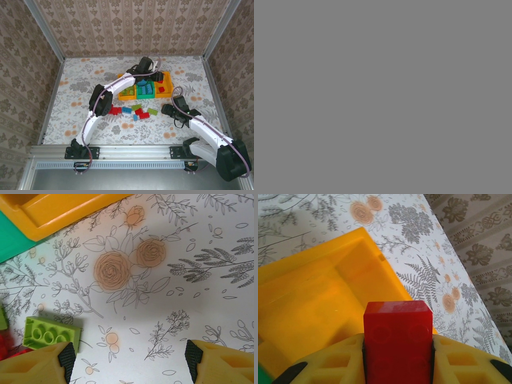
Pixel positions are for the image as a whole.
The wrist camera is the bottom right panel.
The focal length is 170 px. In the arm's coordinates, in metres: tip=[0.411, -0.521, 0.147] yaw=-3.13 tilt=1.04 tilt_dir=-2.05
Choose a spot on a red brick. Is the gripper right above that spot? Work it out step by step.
Red brick: pixel (397, 333)
Spot straight below the gripper: (398, 342)
Offset right in the image ≈ -0.014 m
Offset up in the image ≈ 0.003 m
Image right, in the arm's axes = (cos(yaw), sin(yaw)) = (cos(-3.13), sin(-3.13)) = (-1.000, -0.012)
Image up, in the arm's axes = (-sin(yaw), cos(yaw)) = (0.012, -1.000)
Move = offset right × image right + offset up × image up = -0.014 × (-1.000, -0.012) + 0.003 × (0.012, -1.000) = (0.014, -0.003) m
Goal = tip + move = (0.411, -0.521) + (0.014, -0.003) = (0.425, -0.524) m
Length of the move = √(0.014² + (-0.003)²) = 0.014 m
Lined up (within 0.02 m)? 0.014 < 0.02, so yes
